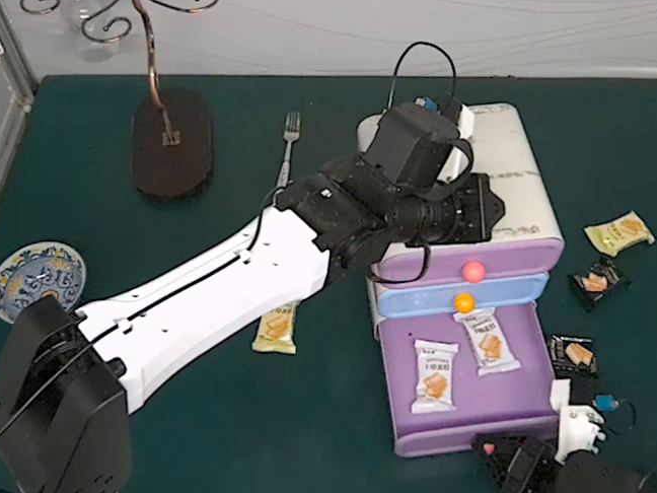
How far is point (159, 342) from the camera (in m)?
0.478
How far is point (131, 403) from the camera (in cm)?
43.6
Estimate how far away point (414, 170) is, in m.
0.618
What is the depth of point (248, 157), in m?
1.119
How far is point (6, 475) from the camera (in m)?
0.478
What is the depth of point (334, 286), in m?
0.578
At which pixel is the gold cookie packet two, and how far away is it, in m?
(612, 237), 1.031 m
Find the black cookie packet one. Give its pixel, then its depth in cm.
(588, 289), 98.4 cm
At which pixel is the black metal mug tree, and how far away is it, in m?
(170, 138), 1.129 m
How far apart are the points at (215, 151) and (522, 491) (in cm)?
65.1
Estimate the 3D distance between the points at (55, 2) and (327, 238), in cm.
50.2
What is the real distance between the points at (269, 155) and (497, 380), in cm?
46.4
